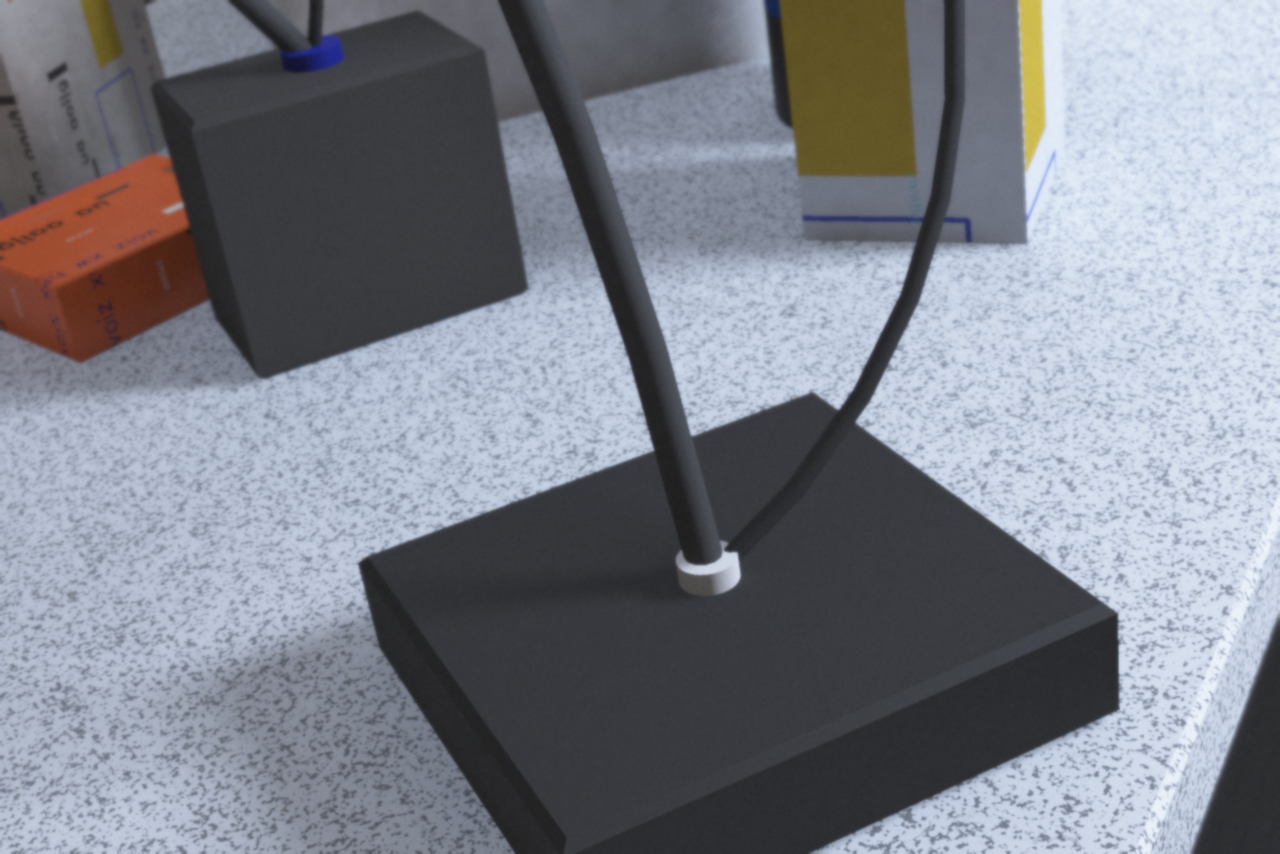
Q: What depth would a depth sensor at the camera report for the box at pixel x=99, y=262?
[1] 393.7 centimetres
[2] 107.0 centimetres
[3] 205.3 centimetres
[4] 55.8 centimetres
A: [4] 55.8 centimetres
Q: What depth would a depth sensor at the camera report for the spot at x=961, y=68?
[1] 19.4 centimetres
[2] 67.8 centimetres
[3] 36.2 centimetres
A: [3] 36.2 centimetres
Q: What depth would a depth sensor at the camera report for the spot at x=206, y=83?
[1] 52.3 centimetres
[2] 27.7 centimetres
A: [1] 52.3 centimetres
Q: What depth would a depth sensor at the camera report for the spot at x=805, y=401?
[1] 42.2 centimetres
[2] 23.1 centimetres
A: [1] 42.2 centimetres
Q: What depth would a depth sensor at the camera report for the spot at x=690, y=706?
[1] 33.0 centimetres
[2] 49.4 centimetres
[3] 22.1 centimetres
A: [1] 33.0 centimetres
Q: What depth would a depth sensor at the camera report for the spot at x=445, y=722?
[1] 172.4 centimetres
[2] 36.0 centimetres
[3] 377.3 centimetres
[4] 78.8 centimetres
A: [2] 36.0 centimetres
